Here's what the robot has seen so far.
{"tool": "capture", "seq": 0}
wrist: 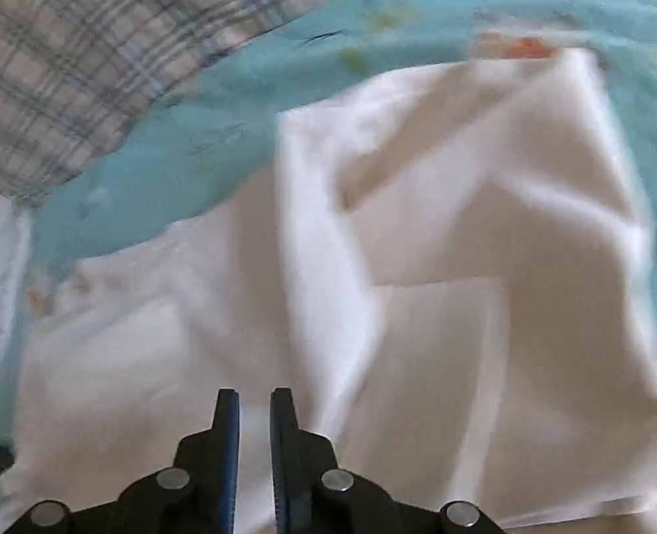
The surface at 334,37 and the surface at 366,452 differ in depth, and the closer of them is the surface at 366,452.
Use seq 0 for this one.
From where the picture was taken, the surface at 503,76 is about 19.7 cm away.
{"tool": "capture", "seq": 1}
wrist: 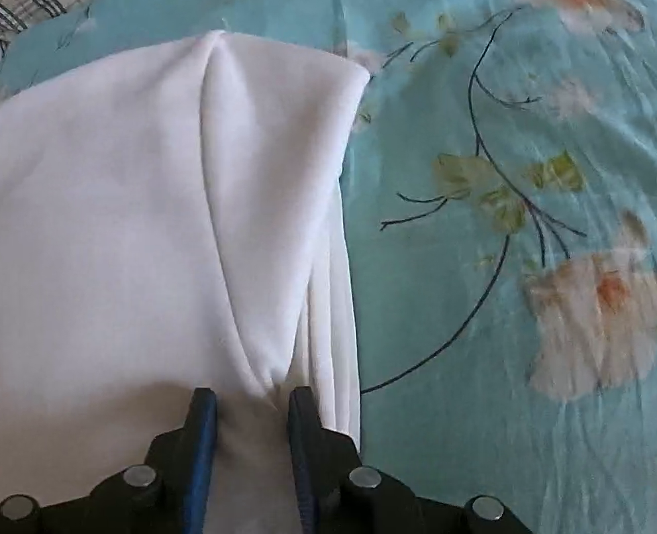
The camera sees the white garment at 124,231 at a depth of 13.9 cm.
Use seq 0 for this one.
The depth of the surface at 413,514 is 7.5 cm.
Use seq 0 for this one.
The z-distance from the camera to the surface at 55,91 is 39.0 cm.
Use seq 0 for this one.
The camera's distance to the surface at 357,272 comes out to 20.1 cm.
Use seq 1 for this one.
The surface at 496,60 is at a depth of 20.3 cm.
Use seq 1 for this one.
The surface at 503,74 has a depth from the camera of 19.5 cm.
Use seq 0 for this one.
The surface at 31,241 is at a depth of 54.8 cm.
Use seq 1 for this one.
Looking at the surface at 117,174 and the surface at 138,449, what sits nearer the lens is the surface at 138,449.
